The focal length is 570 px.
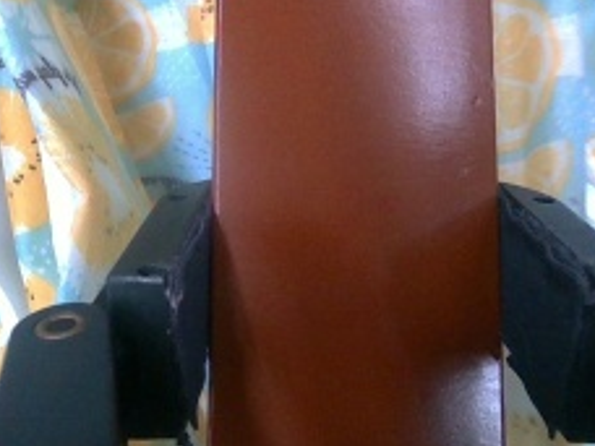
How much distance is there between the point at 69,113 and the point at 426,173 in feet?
0.29

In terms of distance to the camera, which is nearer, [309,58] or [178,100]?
[309,58]

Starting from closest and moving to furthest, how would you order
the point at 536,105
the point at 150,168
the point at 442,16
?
the point at 442,16, the point at 536,105, the point at 150,168

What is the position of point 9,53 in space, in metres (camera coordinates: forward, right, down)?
(0.124, -0.064, -0.038)

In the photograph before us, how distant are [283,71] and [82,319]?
0.04 m

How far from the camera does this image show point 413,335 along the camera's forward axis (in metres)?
0.08

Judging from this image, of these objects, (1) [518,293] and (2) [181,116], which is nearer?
(1) [518,293]

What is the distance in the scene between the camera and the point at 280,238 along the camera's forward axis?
82 millimetres

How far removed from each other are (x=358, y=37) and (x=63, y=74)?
8.5cm

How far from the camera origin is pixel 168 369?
0.07 m

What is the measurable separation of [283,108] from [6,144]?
130 mm

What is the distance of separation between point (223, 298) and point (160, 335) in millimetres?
16

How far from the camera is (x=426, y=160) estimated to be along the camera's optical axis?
85 mm

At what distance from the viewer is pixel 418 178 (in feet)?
0.28

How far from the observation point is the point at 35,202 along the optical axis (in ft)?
0.58

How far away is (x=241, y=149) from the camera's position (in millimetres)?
83

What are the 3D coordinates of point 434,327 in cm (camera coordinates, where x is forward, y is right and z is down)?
(8.3, 2.0, 1.5)

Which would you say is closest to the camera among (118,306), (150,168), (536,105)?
(118,306)

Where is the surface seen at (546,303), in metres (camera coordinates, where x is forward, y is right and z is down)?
(0.075, 0.033, 0.011)

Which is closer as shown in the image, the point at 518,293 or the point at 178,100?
the point at 518,293

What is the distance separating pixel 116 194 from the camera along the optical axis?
139 mm

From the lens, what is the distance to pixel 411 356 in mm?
83
